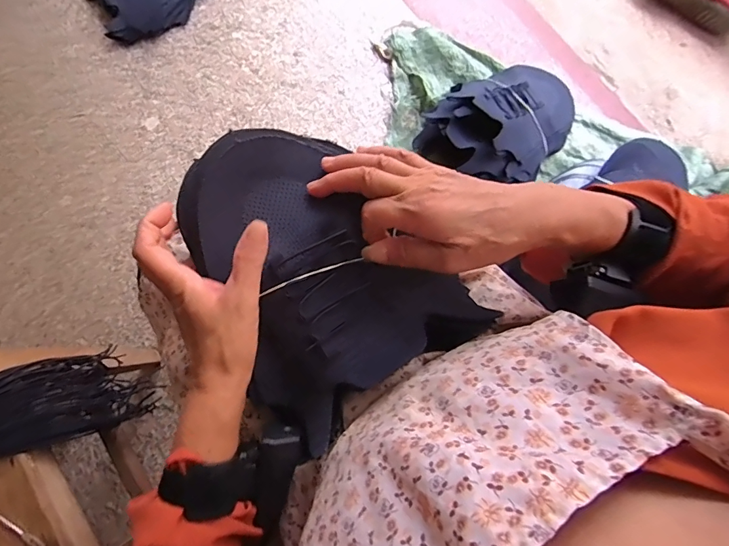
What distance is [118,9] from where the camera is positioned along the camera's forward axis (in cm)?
88.9

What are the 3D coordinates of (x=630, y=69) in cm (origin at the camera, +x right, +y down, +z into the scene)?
(58.5, -45.4, 101.0)

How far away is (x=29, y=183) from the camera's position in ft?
2.790

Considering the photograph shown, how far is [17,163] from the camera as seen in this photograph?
0.854 meters

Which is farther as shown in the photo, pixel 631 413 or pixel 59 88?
pixel 59 88

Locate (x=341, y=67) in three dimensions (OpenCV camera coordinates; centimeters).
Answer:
(-5.5, -45.8, 93.3)

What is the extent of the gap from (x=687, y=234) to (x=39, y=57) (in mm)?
1246

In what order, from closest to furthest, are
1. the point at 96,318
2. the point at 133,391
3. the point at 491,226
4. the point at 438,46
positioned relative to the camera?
the point at 491,226, the point at 133,391, the point at 96,318, the point at 438,46

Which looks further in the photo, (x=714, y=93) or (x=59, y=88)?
(x=714, y=93)

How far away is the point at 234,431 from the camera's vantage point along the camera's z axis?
286 mm

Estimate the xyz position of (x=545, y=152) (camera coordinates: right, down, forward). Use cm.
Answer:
(34.3, -23.4, 85.9)

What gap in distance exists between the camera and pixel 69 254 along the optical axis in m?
0.841

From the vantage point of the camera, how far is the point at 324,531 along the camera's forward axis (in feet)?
0.816

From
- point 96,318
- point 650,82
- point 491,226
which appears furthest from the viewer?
point 650,82

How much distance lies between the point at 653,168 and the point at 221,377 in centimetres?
88.2

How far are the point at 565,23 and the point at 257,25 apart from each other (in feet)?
2.343

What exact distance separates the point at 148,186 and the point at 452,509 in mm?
891

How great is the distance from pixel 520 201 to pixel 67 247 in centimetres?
92.4

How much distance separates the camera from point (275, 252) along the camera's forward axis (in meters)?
0.325

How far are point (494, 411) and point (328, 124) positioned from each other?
2.570 ft

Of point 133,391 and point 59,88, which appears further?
point 59,88

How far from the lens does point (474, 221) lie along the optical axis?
0.974ft

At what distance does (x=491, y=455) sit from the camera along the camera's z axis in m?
0.215
